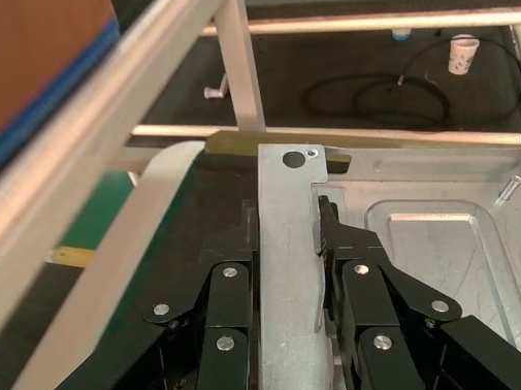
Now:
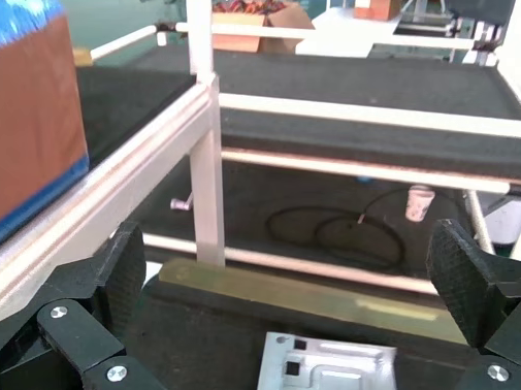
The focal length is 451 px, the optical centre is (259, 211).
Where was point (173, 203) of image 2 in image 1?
[207, 92]
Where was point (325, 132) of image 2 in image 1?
out of view
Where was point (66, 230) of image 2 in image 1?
[112, 96]
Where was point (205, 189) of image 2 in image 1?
[237, 57]
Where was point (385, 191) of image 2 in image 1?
[424, 47]
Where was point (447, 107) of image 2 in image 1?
out of view
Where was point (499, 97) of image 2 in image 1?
out of view
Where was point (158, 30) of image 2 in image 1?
out of view
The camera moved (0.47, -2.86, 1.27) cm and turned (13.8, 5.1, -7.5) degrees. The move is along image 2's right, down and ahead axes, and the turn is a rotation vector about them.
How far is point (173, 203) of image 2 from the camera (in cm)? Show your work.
In image 1: (207, 92)
Lens distortion: small
With the camera's turn undone = (207, 92) rotated by (-13.8, -5.1, 7.5) degrees = (177, 194)
Parallax in y = 194 − 203 = -9 px, too small to triangulate
Depth by eye ≈ 132.1 cm
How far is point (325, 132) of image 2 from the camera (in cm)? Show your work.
In image 1: out of view, so can't triangulate
Depth by eye ≈ 90.2 cm
